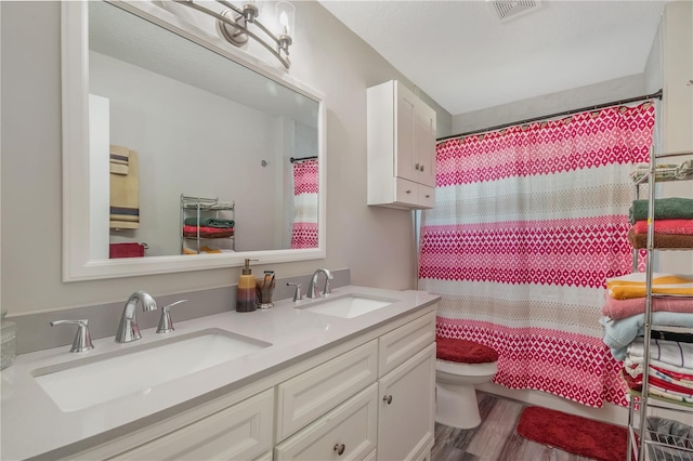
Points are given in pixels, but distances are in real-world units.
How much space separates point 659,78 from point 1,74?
111 inches

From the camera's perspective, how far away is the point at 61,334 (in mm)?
827

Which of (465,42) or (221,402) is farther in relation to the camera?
(465,42)

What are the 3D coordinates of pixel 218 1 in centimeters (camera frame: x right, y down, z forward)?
(-45, -80, 112)

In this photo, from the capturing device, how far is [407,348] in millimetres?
1326

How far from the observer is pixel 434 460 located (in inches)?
66.4

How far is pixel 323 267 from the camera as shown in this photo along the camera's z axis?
169cm

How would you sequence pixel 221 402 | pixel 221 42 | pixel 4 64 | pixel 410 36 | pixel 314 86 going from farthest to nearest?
pixel 410 36
pixel 314 86
pixel 221 42
pixel 4 64
pixel 221 402

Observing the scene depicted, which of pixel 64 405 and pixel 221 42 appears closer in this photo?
pixel 64 405

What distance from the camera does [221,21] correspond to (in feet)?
3.89

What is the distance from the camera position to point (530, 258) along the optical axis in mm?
2176

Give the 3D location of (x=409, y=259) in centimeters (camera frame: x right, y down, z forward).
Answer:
(50, 23, 255)

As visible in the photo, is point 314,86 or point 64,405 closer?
point 64,405

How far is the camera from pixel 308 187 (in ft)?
5.26

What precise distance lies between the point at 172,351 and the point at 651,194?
1.55 meters

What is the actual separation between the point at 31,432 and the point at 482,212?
2431 millimetres

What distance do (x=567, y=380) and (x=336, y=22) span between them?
259cm

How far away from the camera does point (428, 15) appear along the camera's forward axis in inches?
70.1

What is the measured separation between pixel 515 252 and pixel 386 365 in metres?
1.50

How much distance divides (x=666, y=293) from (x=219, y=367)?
134cm

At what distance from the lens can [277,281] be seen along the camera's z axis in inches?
56.7

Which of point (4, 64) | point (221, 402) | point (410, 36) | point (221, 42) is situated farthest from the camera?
point (410, 36)

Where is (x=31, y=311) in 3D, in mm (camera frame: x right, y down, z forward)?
(-780, 200, 798)
